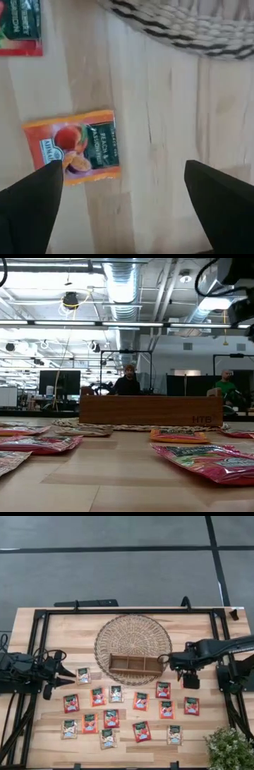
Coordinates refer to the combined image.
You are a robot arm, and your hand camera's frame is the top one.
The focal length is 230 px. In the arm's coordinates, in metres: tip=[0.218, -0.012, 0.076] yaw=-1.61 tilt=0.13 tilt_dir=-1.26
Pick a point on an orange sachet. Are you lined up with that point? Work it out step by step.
Orange sachet: at (81, 144)
Spot straight below the gripper: (101, 116)
Gap right in the image ≈ -0.018 m
Gap up in the image ≈ -0.024 m
Image right, in the arm's axes = (cos(yaw), sin(yaw)) = (cos(-1.61), sin(-1.61)) = (-0.039, -0.999)
Image up, in the arm's axes = (-sin(yaw), cos(yaw)) = (0.999, -0.039)
Move = gap right * image right + gap up * image up = -0.018 * (-0.039, -0.999) + (-0.024) * (0.999, -0.039) = (-0.023, 0.019) m
Goal = tip + move = (0.218, -0.012) + (-0.023, 0.019) = (0.195, 0.007) m
Length of the move = sqrt((-0.023)^2 + 0.019^2) = 0.030 m
Lined up (within 0.02 m)? 0.030 >= 0.02, so no
